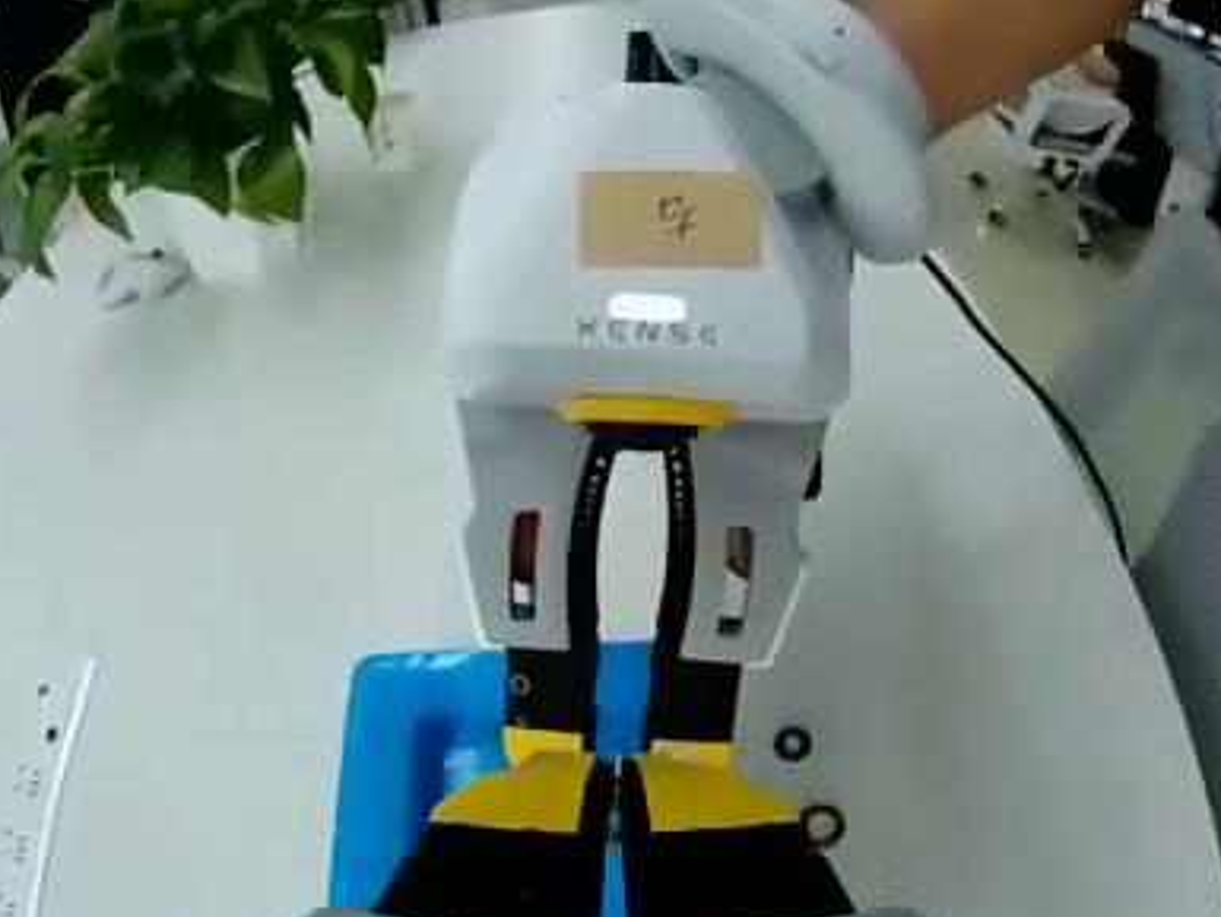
Q: To get to the blue container at column 423, row 721, what vertical direction in the photo does the tan label need to move in?
A: Down.
Q: one word, left or right: which side of the blue container at column 423, row 721 is the tan label on in the picture?
A: Right.
Q: If the gripper picked up the blue container at column 423, row 721, would it bring it closer to the camera or farther from the camera to place it at the tan label?
A: Closer.
